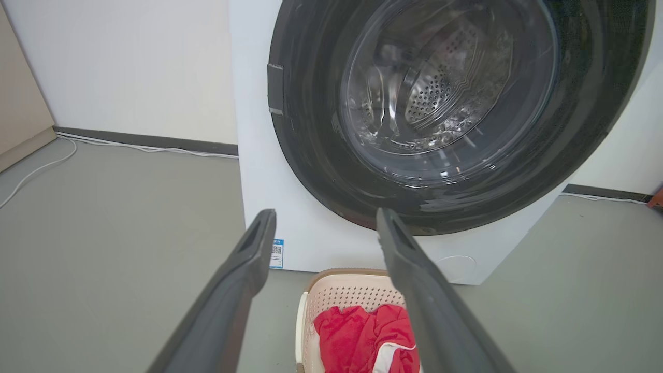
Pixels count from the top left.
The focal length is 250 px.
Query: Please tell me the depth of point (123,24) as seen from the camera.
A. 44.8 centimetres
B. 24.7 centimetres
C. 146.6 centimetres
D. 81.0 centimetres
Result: D
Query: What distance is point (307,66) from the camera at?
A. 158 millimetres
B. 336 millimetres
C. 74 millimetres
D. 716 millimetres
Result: B
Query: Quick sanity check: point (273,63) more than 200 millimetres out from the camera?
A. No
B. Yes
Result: B
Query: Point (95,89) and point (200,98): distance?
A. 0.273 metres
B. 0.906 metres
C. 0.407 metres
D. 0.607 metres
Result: C
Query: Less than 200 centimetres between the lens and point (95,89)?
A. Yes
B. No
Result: A
